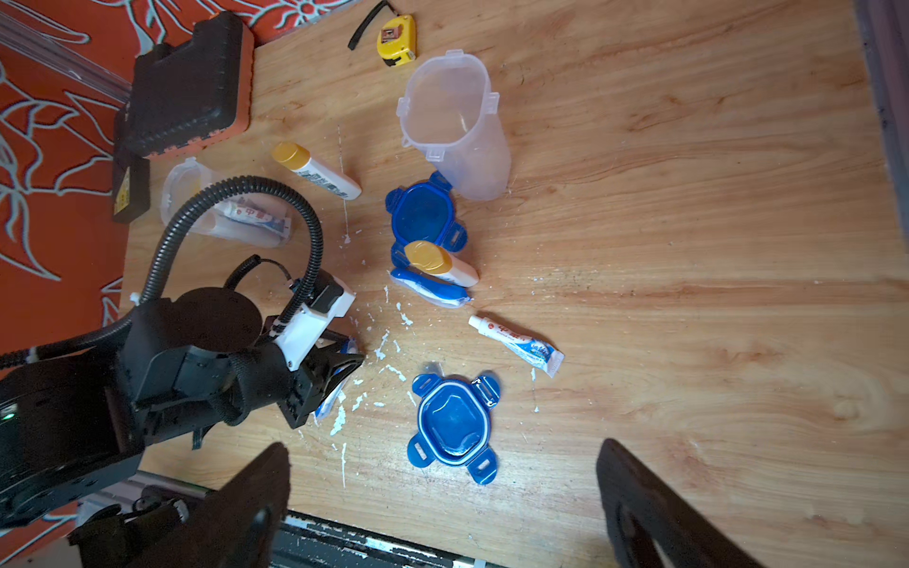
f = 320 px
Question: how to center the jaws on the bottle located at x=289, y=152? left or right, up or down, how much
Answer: Left by 17.5 centimetres, up by 4.5 centimetres

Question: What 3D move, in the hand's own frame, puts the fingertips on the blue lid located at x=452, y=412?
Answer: Right by 0.7 centimetres, down by 20.5 centimetres, forward by 19.9 centimetres

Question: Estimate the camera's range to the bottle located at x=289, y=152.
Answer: About 35.1 centimetres

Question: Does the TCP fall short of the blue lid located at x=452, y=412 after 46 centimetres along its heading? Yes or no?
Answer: No

